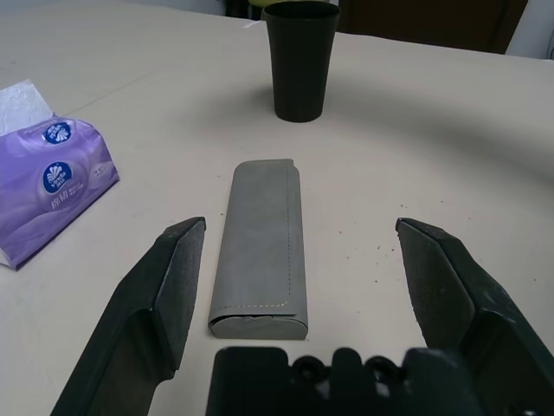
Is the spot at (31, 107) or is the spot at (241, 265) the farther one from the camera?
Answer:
The spot at (31, 107), I'd say.
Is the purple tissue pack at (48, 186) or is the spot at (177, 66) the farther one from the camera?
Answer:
The spot at (177, 66), I'd say.
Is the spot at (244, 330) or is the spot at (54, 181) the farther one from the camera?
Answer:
The spot at (54, 181), I'd say.
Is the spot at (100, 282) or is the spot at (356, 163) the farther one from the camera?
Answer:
The spot at (356, 163), I'd say.
